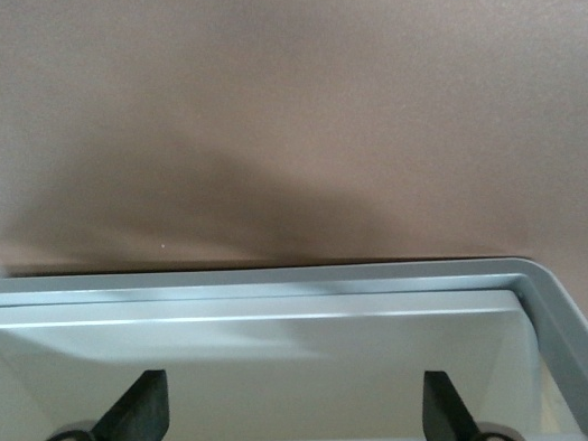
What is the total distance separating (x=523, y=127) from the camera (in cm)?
15.8

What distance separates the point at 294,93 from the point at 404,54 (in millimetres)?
41

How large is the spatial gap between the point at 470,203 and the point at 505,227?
0.022 meters

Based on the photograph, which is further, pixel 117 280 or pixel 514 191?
pixel 117 280

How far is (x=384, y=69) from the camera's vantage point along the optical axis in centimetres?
15.2

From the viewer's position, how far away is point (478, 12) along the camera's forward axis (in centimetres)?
13.8

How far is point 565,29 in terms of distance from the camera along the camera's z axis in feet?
0.454

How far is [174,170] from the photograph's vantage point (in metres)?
0.184

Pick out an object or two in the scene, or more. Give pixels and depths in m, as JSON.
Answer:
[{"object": "drawer", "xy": [542, 306], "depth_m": 0.169}]

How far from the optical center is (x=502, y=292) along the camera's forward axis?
0.185m

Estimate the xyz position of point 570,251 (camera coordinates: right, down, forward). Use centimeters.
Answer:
(12.6, 1.4, 18.9)

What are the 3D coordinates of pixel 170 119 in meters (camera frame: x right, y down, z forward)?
(-0.047, -0.039, 0.170)

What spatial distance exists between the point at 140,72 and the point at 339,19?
73mm

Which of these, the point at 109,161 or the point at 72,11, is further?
the point at 109,161

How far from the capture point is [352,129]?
0.166m

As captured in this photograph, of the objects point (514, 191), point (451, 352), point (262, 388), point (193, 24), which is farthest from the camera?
point (262, 388)

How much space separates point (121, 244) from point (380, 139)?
12.9cm

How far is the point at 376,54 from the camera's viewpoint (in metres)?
0.149
